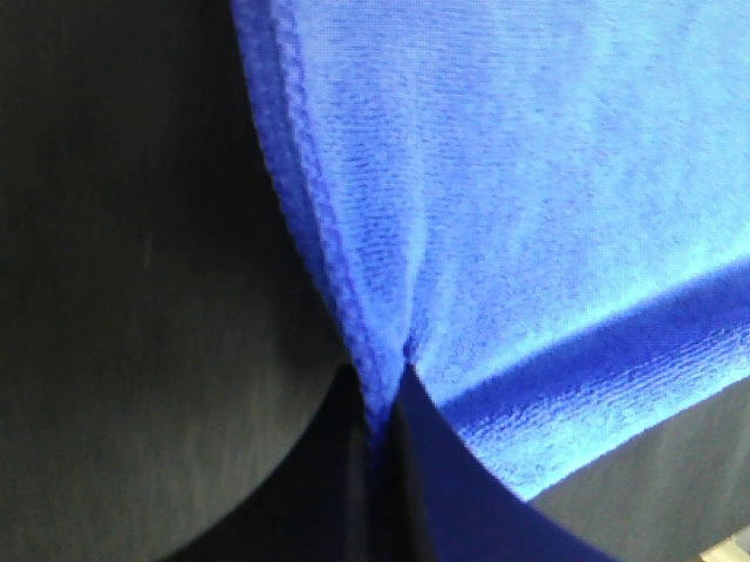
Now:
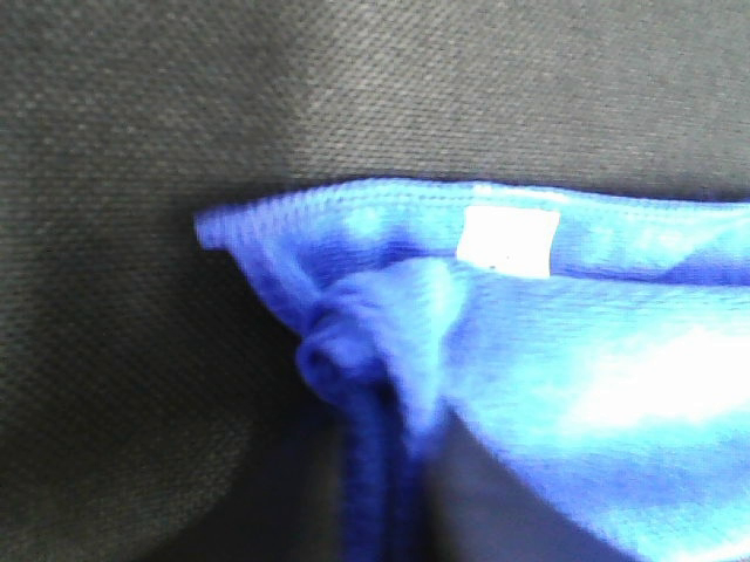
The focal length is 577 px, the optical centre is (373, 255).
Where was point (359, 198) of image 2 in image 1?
out of view
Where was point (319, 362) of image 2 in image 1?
moved
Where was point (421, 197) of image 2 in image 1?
out of view
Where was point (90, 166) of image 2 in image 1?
out of view
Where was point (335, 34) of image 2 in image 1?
out of view
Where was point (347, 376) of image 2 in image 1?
moved
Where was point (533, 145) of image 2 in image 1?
out of view
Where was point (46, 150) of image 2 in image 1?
out of view
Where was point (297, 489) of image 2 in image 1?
on the gripper
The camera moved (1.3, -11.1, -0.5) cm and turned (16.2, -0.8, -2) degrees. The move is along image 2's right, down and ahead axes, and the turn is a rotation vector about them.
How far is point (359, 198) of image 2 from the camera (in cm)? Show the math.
Match in image 1: out of view, so can't triangulate
Depth by eye ~ 11.5 cm
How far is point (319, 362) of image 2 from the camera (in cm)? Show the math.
Match in image 1: it moved, so can't triangulate
Depth by eye ~ 10.2 cm
